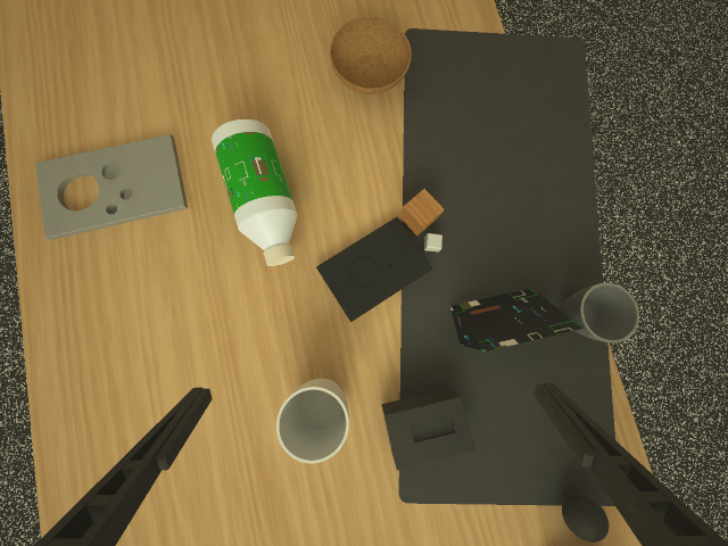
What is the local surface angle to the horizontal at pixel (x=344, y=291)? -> 0°
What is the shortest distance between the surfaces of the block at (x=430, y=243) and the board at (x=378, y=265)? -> 0.2 inches
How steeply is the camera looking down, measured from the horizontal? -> 81°
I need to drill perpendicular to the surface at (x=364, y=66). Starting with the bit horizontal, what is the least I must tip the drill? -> 90°
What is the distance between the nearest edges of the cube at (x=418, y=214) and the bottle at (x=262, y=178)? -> 4.6 inches
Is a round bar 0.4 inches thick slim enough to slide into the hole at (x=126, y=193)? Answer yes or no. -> yes
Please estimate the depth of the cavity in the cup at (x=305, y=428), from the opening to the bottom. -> 2.7 inches
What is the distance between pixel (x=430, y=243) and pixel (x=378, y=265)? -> 2.5 inches
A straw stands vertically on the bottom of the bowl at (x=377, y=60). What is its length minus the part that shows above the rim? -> 1.1 inches
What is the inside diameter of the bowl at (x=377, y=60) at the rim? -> 3.7 inches
